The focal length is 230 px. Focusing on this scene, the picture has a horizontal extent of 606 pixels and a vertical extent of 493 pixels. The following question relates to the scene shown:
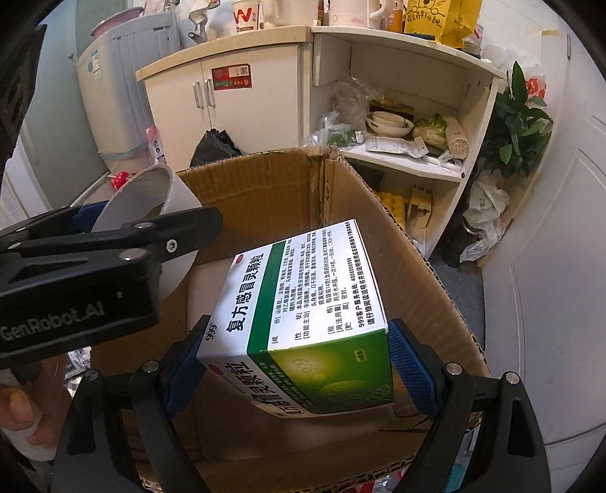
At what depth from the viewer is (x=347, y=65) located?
64.9cm

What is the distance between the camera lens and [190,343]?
87 millimetres

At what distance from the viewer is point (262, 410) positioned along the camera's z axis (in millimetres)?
197

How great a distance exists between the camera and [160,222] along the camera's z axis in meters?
0.08

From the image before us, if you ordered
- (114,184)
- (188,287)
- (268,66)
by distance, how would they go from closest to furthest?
1. (188,287)
2. (268,66)
3. (114,184)

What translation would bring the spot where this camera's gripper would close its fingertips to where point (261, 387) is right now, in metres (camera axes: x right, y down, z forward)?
(-0.021, 0.027, -0.030)

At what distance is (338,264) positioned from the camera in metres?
0.10

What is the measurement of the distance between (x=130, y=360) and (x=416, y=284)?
0.733ft

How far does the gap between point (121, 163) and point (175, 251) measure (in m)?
1.24

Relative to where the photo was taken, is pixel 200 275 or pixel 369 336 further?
pixel 200 275

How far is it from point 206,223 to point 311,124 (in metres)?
0.60

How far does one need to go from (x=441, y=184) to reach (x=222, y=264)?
0.83m

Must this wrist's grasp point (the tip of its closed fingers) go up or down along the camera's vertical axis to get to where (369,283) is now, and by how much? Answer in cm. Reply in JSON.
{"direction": "up", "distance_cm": 2.6}

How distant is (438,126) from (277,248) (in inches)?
30.18

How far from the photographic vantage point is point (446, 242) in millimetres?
899

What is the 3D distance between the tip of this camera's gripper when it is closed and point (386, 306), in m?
0.10

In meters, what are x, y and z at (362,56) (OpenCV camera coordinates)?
(0.228, -0.754, 0.633)

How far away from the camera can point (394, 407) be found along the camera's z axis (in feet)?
0.63

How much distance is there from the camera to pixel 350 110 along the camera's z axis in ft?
1.98

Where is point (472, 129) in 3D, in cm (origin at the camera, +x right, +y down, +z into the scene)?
(49.5, -36.4, 47.4)

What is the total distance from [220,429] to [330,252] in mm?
217

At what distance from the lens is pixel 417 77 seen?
2.003 ft

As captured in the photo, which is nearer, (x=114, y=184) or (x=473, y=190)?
(x=473, y=190)

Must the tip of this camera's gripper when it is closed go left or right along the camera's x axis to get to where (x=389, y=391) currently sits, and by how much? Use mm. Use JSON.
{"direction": "right", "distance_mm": 44}

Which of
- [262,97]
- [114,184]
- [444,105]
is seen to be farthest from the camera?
[114,184]

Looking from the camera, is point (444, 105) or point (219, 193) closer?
point (219, 193)

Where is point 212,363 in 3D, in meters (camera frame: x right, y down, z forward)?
(-0.038, 0.046, 0.087)
